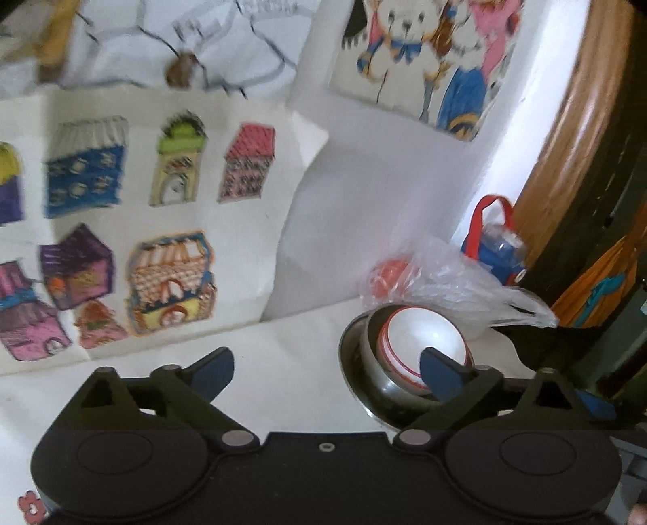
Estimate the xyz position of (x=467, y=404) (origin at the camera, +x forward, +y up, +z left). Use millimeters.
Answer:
(72, -35, -39)

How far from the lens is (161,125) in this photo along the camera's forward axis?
14.7 cm

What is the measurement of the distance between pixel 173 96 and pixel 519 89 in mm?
457

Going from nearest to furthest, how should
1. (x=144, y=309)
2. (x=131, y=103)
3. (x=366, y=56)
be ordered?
(x=131, y=103)
(x=366, y=56)
(x=144, y=309)

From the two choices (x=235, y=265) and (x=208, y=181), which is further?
(x=235, y=265)

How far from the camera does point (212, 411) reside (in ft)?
0.230

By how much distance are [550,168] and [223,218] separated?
431mm

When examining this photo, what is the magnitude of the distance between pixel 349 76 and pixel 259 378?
0.272 metres

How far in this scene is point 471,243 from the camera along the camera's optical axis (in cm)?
34.0

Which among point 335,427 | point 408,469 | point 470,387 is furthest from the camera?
point 335,427

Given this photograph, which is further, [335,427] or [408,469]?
[335,427]

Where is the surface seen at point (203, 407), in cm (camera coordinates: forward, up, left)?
(7.2, -3.5, 3.3)

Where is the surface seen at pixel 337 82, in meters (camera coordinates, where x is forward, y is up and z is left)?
(0.193, 0.148, -0.008)

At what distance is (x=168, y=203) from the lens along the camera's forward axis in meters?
0.185

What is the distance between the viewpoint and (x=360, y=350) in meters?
0.276

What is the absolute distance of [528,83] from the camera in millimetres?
311

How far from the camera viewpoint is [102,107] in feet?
0.375

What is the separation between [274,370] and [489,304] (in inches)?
9.17

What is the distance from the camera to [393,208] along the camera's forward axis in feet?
1.109

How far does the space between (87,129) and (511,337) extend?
2.804 ft

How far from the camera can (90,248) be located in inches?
6.42

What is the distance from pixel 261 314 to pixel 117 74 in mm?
261

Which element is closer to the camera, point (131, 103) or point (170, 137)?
point (131, 103)
